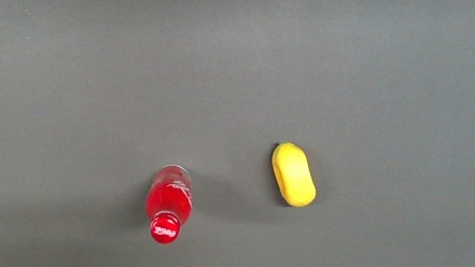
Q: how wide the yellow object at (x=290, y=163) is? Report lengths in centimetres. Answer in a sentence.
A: That'd be about 4.4 cm.
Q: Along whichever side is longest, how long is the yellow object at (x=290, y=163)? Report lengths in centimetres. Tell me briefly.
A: Estimated 8.7 cm.
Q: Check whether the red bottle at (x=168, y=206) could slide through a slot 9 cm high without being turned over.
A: No
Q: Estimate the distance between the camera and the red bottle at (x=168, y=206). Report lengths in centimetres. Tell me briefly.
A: 43.6 cm from the camera.
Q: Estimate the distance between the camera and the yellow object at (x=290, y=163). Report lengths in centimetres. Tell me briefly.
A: Estimated at 53.1 cm.
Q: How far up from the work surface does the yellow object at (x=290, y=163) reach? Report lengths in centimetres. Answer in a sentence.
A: It stands 5.2 cm high.
